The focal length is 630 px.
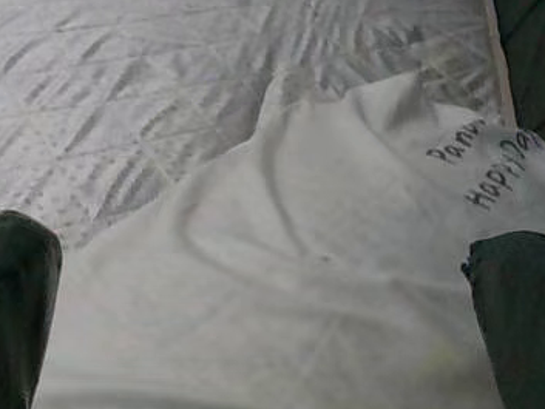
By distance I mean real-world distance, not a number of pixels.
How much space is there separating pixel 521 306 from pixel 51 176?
61.3 cm

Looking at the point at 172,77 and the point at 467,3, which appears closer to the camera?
the point at 172,77

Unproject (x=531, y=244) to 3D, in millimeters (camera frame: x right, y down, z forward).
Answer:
(37, 6, 95)

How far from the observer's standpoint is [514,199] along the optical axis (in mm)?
444

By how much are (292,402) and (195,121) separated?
0.515 m

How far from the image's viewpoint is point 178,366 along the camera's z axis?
0.304m

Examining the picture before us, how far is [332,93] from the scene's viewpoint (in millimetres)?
853

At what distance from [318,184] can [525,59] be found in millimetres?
564

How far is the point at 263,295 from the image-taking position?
13.54 inches

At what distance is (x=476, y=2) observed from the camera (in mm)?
1126

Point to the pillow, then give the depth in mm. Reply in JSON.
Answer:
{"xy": [311, 323], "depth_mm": 330}

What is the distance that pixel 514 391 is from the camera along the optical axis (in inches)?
3.68

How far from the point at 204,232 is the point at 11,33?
2.030 feet

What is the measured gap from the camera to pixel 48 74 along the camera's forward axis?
0.786 metres

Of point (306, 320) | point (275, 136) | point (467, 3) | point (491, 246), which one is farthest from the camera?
point (467, 3)

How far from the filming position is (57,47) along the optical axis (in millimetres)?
842

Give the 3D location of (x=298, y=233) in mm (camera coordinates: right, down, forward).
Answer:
(15, 19, 389)

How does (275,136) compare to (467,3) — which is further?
(467,3)
